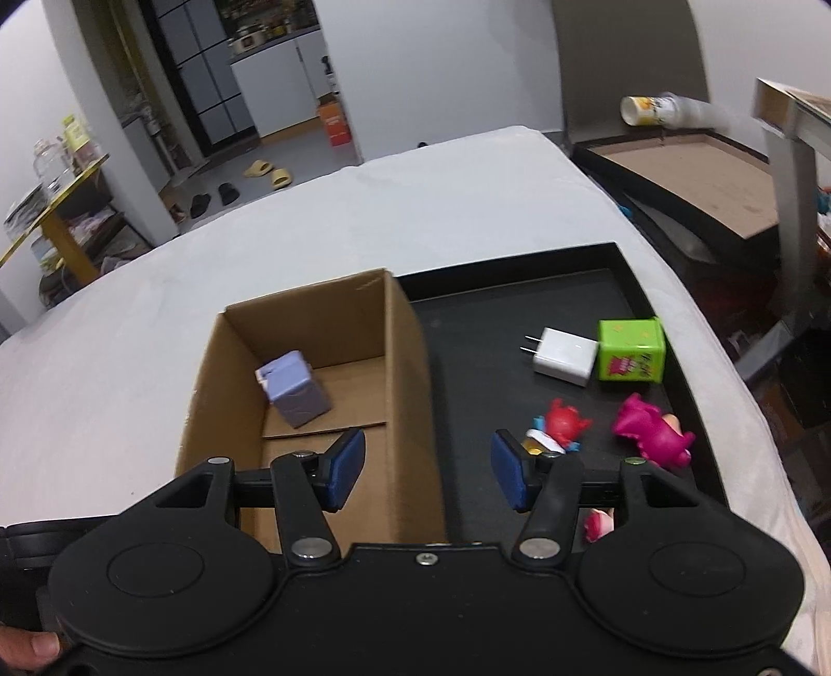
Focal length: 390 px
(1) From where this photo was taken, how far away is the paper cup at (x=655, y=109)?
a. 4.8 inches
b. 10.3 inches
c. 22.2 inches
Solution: c.
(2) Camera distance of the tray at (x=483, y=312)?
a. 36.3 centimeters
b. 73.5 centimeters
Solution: a.
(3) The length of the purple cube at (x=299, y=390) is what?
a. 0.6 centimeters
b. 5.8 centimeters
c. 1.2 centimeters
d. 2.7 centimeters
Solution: b.
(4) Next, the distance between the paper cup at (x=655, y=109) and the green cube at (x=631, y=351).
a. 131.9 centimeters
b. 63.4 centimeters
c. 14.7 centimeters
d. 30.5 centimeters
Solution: b.
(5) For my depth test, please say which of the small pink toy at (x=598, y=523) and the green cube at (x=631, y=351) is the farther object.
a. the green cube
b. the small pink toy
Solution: a.
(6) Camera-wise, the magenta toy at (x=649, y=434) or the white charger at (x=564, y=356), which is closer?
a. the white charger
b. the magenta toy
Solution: b.
